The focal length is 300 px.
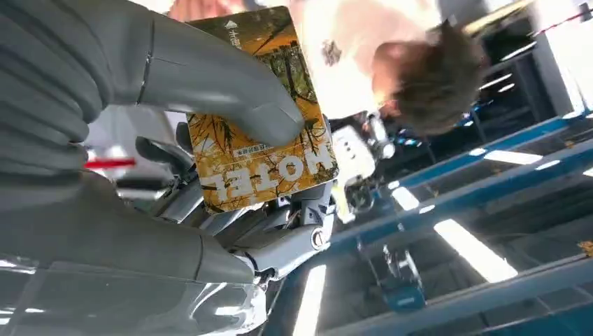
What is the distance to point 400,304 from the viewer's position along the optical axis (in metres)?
2.07

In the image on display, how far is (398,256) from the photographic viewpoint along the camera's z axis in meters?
2.15

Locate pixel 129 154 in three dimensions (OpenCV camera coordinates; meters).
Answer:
(-0.743, -0.071, 1.340)

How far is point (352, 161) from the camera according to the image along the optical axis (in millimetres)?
2077

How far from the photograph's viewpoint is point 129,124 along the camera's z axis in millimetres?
1322

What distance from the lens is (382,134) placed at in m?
2.19

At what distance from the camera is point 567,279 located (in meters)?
1.97

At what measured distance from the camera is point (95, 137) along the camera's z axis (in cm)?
131.5

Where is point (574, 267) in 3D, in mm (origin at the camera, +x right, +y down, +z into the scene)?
(1810, 635, 1957)

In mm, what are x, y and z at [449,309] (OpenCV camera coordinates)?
(1094, 995, 2153)

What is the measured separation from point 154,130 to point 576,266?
8.822 ft

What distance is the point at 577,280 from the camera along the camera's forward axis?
1953 millimetres

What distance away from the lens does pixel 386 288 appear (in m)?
2.14
